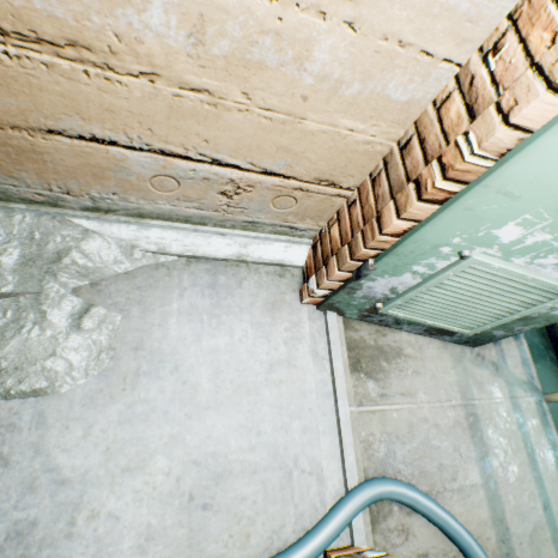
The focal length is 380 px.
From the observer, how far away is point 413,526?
1812 mm

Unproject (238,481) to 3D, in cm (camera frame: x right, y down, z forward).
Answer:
(-16, 84, 164)

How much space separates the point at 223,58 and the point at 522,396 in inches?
98.4

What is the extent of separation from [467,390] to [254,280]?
1401mm

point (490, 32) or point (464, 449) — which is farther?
point (464, 449)

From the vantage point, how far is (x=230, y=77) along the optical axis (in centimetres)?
110

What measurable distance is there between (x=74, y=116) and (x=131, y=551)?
4.93ft

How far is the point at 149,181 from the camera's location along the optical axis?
4.98 ft

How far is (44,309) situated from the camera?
5.27ft

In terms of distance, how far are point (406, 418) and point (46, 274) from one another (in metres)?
1.85

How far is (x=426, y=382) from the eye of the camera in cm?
215

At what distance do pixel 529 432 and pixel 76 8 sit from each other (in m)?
2.85

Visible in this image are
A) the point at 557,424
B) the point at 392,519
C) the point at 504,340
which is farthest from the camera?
the point at 557,424

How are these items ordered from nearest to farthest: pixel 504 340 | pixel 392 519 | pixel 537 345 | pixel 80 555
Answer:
1. pixel 80 555
2. pixel 392 519
3. pixel 504 340
4. pixel 537 345

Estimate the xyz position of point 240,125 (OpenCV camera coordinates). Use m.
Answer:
(-0.13, -0.52, 1.27)

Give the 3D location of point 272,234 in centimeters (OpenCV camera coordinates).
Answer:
(-3, -23, 196)

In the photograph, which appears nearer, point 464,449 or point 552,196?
point 552,196

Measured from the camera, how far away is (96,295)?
1.73 metres

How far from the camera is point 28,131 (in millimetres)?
1251

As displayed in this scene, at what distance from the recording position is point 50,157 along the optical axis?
137cm

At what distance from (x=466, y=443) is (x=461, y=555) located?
1.65ft

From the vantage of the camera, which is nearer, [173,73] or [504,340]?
[173,73]

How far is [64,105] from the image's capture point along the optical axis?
1166 mm
